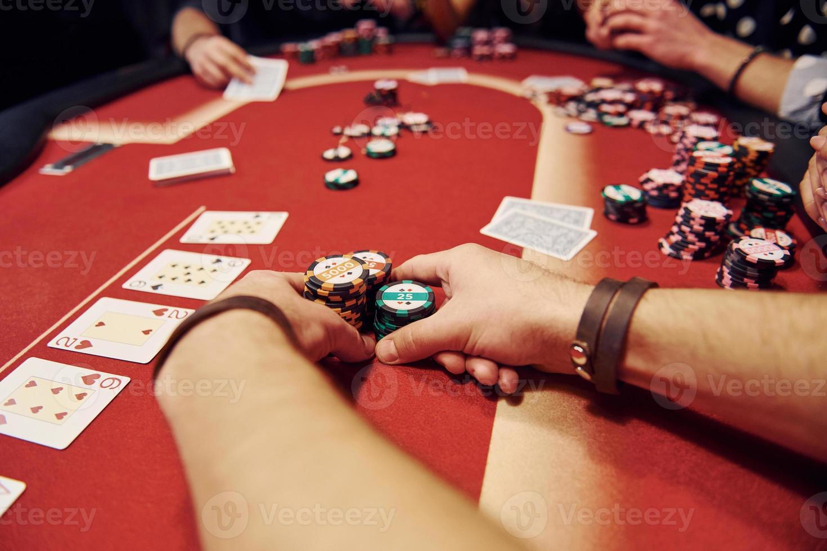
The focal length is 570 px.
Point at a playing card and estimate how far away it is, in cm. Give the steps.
Position in the image: (121, 330)
Edges: (49, 343), (193, 311)
Apparent span = √((193 - 49)² + (343 - 311)²) = 148 px
Real span ≈ 10.2 cm
Depth = focal length · real span / apparent span = 570 · 10.2 / 148 = 39.3 cm
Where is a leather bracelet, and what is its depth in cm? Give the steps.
Position in the image: (218, 310)
Edges: (158, 353), (276, 306)
Apparent span = √((276 - 158)² + (353 - 306)²) = 127 px
Real span ≈ 6.7 cm
Depth = focal length · real span / apparent span = 570 · 6.7 / 127 = 30.1 cm
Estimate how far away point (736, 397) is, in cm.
29.5
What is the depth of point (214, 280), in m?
0.45
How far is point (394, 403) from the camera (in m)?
0.34
